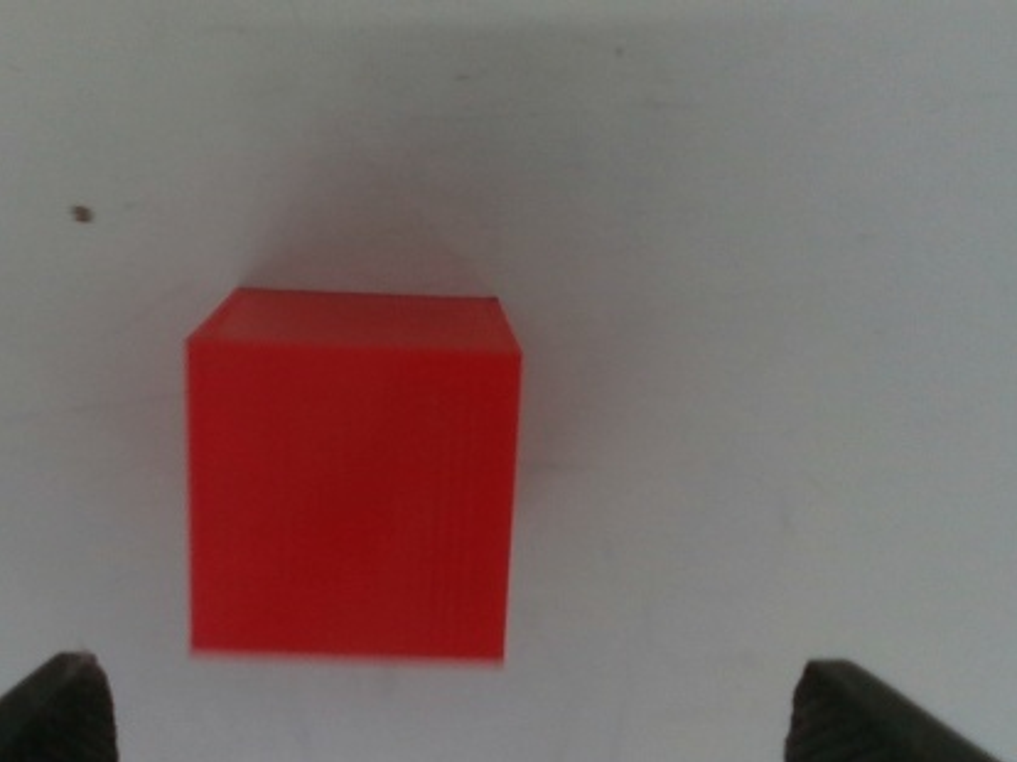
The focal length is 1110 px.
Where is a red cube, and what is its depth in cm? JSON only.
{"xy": [354, 389], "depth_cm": 15.8}
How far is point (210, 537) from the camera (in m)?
0.164
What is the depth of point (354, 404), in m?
0.158
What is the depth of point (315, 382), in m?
0.157
